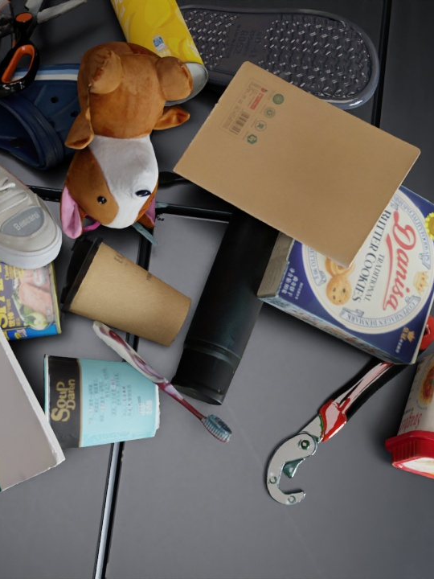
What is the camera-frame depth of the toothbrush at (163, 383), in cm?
76.0
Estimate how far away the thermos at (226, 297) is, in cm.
81.6
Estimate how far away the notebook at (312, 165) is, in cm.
76.4
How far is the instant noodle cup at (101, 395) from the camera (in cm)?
79.3
